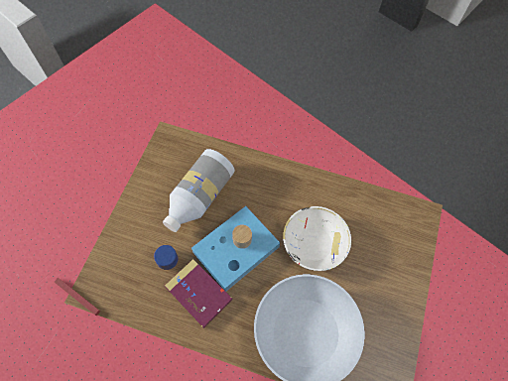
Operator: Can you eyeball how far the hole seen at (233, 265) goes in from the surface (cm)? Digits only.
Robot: 2.1
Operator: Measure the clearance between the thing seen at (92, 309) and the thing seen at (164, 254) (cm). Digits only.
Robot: 12.0
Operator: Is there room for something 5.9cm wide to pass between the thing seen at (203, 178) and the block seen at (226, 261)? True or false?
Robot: False.
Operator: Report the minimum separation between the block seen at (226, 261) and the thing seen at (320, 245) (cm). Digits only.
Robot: 0.8
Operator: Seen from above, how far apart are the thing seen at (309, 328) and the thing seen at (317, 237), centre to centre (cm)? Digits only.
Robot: 15.8
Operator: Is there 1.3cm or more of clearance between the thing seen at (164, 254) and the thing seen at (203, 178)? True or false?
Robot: True.
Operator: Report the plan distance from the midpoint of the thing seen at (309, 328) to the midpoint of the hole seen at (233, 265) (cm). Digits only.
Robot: 16.3
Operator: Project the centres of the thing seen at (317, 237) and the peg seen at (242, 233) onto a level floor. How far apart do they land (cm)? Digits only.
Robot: 13.2
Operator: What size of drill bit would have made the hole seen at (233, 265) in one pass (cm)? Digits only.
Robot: 2.0
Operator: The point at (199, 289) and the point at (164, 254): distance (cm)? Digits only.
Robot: 8.7
